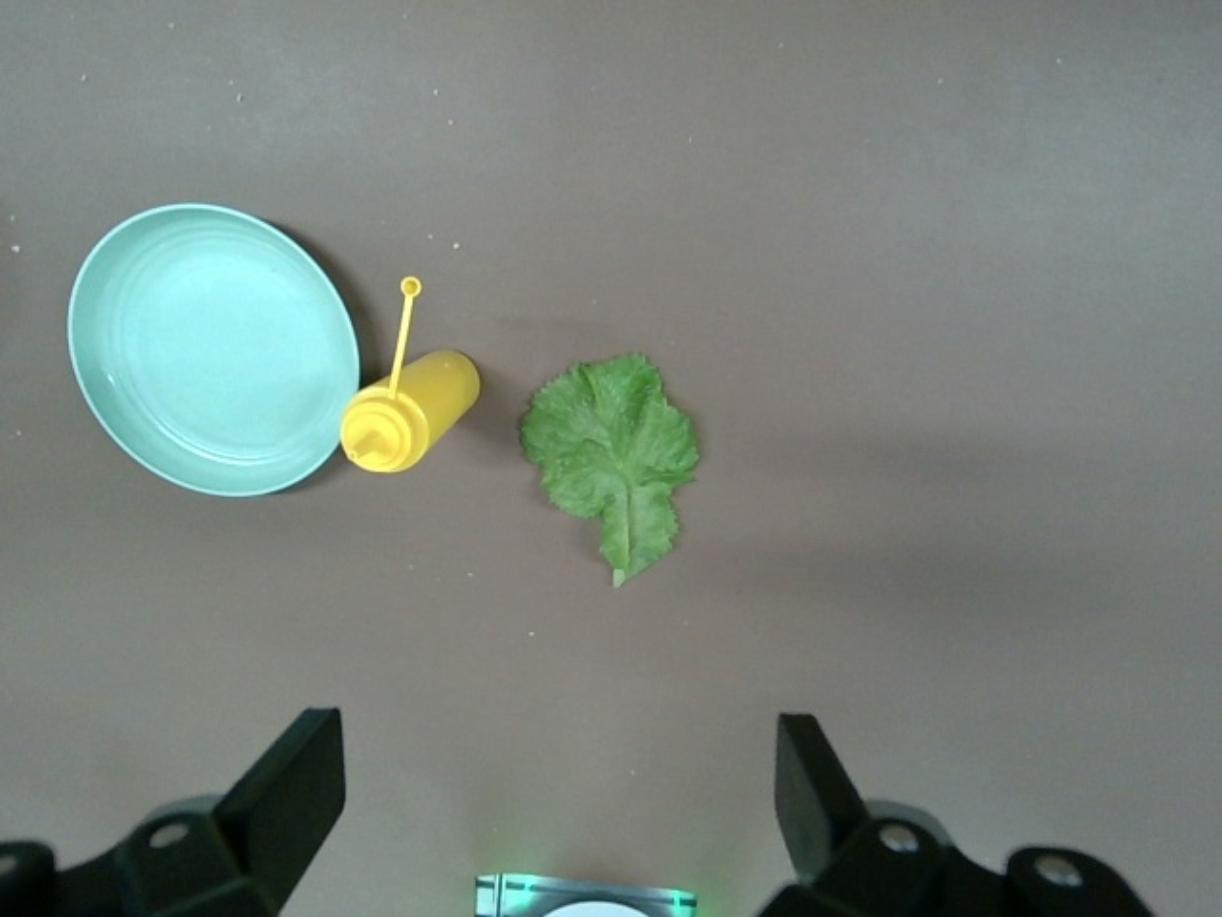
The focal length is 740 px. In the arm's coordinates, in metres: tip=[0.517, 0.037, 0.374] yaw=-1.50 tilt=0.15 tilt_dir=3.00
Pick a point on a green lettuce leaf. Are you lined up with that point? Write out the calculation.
Green lettuce leaf: pixel (615, 455)
Spot straight below the gripper: (611, 413)
Error right in the image ≈ 0.003 m
Error up in the image ≈ -0.030 m
Image right, in the arm's axes = (cos(yaw), sin(yaw)) = (cos(-1.50), sin(-1.50)) = (0.071, -0.997)
Image up, in the arm's axes = (-sin(yaw), cos(yaw)) = (0.997, 0.071)
Move = error right × image right + error up × image up = 0.003 × (0.071, -0.997) + (-0.030) × (0.997, 0.071) = (-0.030, -0.005) m
Goal = tip + move = (0.517, 0.037) + (-0.030, -0.005) = (0.487, 0.032) m
Distance to move = √((-0.030)² + (-0.005)²) = 0.030 m
Lined up (within 0.02 m)? 0.030 ≥ 0.02, so no
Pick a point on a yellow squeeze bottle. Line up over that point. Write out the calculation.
Yellow squeeze bottle: pixel (413, 411)
Spot straight below the gripper: (611, 413)
Error right in the image ≈ -0.100 m
Error up in the image ≈ 0.026 m
Image right, in the arm's axes = (cos(yaw), sin(yaw)) = (cos(-1.50), sin(-1.50)) = (0.071, -0.997)
Image up, in the arm's axes = (-sin(yaw), cos(yaw)) = (0.997, 0.071)
Move = error right × image right + error up × image up = -0.100 × (0.071, -0.997) + 0.026 × (0.997, 0.071) = (0.019, 0.102) m
Goal = tip + move = (0.517, 0.037) + (0.019, 0.102) = (0.536, 0.139) m
Distance to move = √(0.019² + 0.102²) = 0.104 m
Lined up before moving (within 0.02 m)? 0.104 ≥ 0.02, so no
